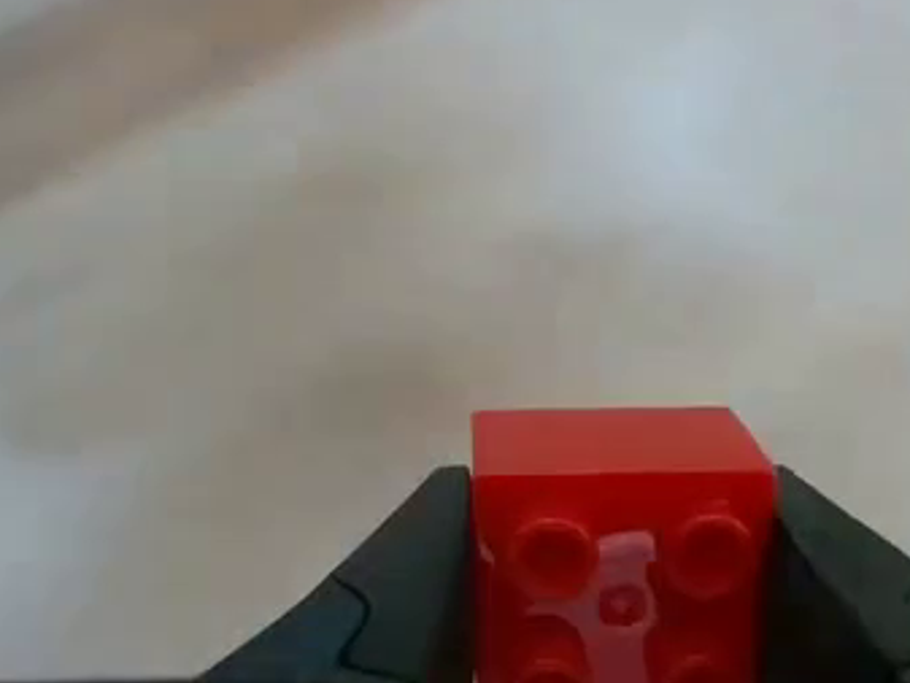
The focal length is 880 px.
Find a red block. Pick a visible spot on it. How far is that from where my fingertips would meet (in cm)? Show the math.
Where the fingertips would meet: at (600, 517), depth ~ 11.0 cm
Red block: at (625, 495), depth ~ 8.5 cm
Ahead = object depth - fingertip depth = 8.5 - 11.0 = -2.5 cm
Right of the fingertips ~ 0.0 cm
Down from the fingertips ~ -0.6 cm
Distance = sqrt(ahead**2 + right**2 + down**2) = sqrt((-2.5)**2 + 0.0**2 + (-0.6)**2) = 2.6 cm
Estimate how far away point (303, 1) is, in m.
0.13
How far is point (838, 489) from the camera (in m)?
0.17
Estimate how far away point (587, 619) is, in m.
0.09
